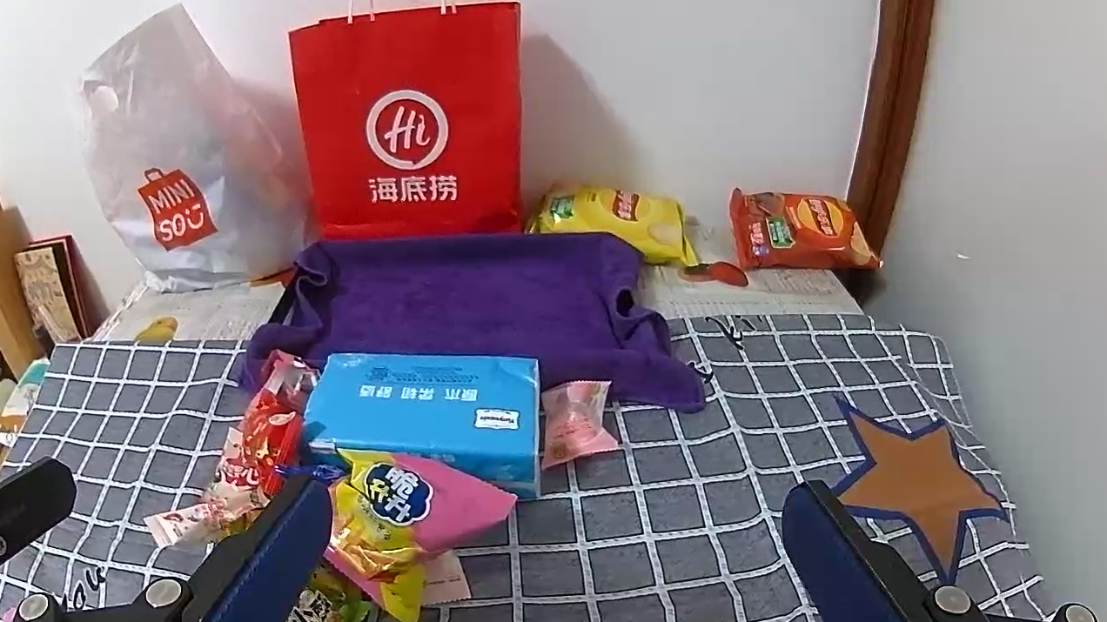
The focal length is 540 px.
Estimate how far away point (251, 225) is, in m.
0.51
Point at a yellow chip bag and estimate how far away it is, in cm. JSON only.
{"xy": [649, 224], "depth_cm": 59.1}
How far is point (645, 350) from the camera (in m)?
0.41
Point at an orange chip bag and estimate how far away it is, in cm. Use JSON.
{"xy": [799, 232], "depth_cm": 59.7}
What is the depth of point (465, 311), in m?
0.50
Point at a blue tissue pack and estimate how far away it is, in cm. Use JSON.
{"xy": [466, 412], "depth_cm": 32.6}
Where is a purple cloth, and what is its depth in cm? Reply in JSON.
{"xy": [553, 298], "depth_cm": 51.9}
